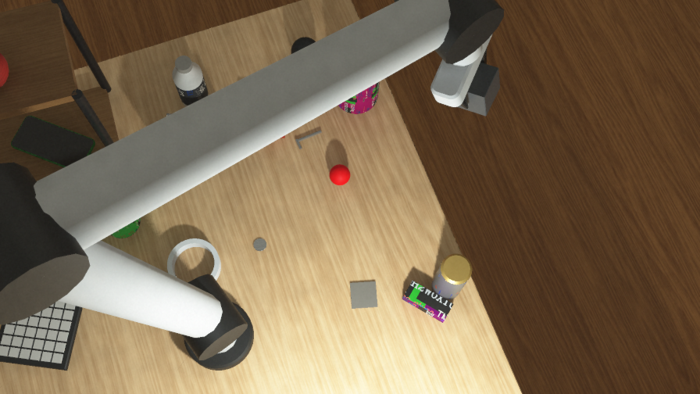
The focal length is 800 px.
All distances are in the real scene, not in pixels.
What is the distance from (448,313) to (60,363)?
2.229 ft

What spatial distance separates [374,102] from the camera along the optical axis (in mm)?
1564

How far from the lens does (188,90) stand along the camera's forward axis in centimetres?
149.0

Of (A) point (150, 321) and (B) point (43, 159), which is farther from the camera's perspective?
(B) point (43, 159)

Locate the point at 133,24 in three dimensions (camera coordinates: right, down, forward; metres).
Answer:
(-0.716, -0.569, 2.644)

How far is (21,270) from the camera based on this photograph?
611mm

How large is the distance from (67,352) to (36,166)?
0.359m

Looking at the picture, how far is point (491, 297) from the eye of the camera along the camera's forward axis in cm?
236.8

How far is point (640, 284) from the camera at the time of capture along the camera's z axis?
7.850 ft

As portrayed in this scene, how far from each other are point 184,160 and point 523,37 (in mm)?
2131

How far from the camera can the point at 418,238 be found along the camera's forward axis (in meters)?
1.493

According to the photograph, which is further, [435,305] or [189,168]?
[435,305]

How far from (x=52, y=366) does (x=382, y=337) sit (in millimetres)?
575

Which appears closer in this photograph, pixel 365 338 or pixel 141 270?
pixel 141 270

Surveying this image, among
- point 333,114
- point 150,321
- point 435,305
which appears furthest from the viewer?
point 333,114

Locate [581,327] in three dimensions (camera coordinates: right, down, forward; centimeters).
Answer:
(67.9, 38.1, 234.5)

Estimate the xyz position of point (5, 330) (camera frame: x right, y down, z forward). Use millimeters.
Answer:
(-603, 233, 1400)

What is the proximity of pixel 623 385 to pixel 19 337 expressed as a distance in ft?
5.421

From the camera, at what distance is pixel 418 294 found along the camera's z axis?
4.685 ft

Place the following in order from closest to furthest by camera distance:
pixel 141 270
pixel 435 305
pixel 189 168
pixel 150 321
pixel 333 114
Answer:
1. pixel 189 168
2. pixel 141 270
3. pixel 150 321
4. pixel 435 305
5. pixel 333 114

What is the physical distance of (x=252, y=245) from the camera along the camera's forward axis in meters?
1.480

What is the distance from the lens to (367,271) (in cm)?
146.9

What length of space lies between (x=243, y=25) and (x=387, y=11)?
2.608ft
